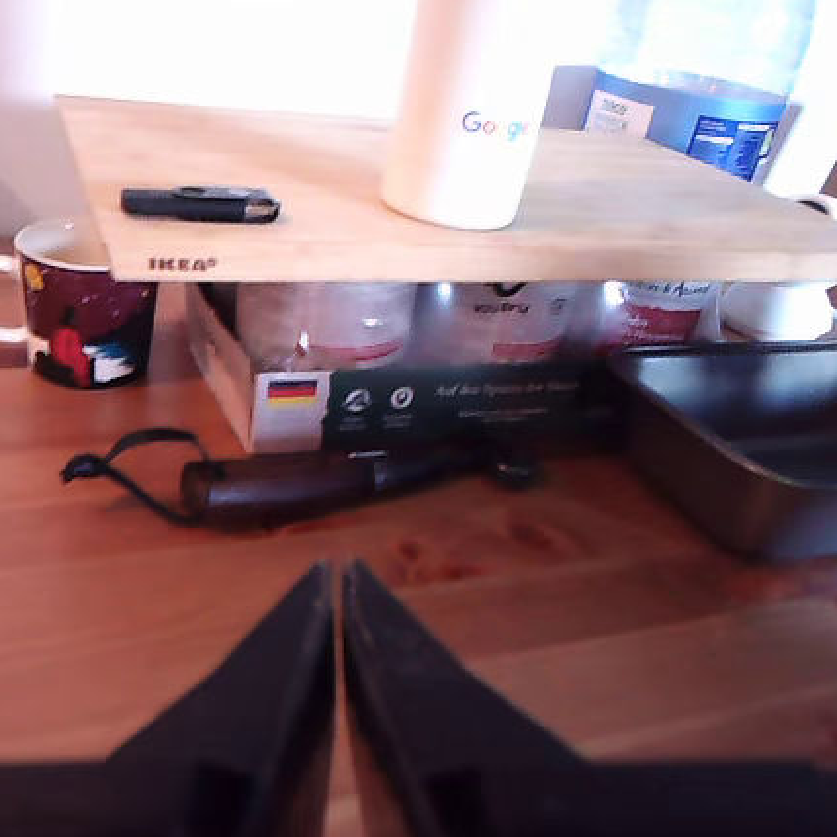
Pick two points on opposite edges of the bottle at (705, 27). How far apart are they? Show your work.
Physical size ~ 15.0 cm
Edge pixels: (622, 1), (803, 58)
Apparent size = sqrt((803 - 622)**2 + (58 - 1)**2) = 190 px
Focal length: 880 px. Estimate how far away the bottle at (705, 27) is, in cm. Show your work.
Distance = focal length * physical size / apparent size = 880 * 15.0 / 190 = 69.5 cm
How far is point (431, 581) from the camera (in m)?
0.409
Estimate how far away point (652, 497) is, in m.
0.499
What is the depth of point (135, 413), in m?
0.506
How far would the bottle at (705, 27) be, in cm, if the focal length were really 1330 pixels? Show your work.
Distance = focal length * physical size / apparent size = 1330 * 15.0 / 190 = 105.0 cm
